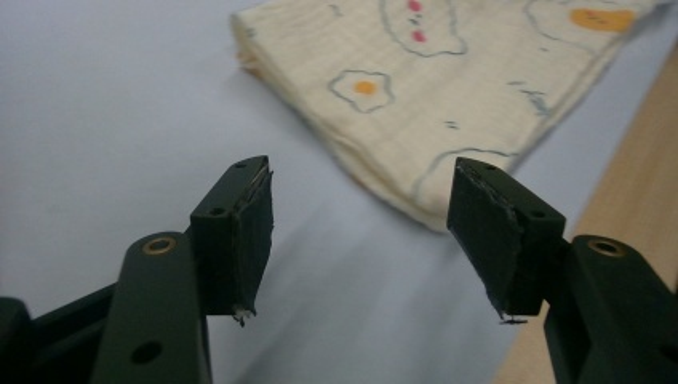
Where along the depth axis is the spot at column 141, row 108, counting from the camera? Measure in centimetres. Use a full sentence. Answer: The z-distance from the camera to the spot at column 141, row 108 is 15.6 cm.
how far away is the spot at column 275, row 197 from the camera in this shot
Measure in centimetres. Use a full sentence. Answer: In camera coordinates, the spot at column 275, row 197 has a depth of 13.7 cm.
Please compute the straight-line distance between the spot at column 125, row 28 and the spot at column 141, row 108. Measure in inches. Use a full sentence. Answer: As the crow flies, the spot at column 125, row 28 to the spot at column 141, row 108 is 2.5 in.
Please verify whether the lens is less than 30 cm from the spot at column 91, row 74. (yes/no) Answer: yes
